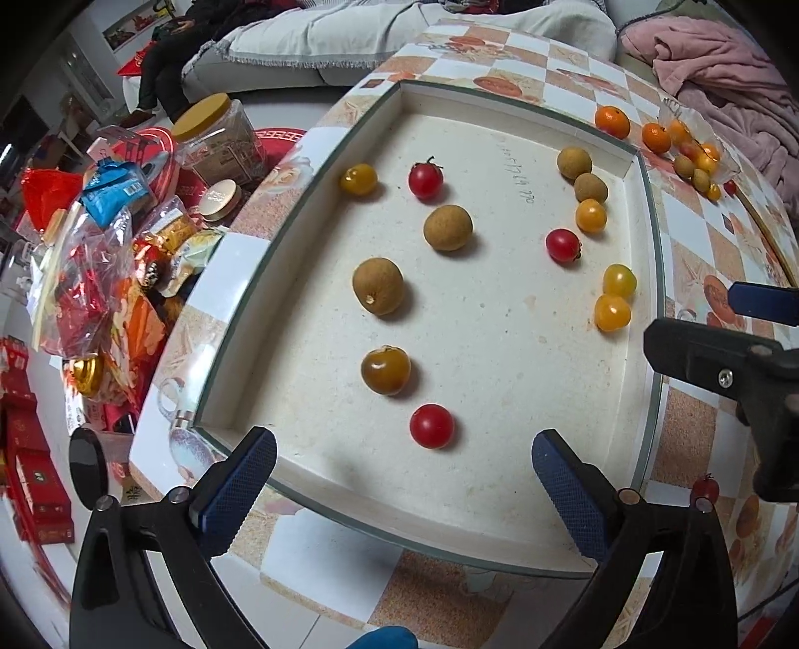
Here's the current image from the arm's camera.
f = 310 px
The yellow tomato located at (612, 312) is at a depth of 13.8 centimeters.
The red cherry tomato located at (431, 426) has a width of 2.1 centimeters.
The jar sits 32.8 centimeters from the camera.
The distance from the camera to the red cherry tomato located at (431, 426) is 12.8 centimeters.
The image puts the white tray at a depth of 12.5 centimeters.
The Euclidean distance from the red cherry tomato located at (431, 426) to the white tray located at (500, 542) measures 7.4 centimeters.
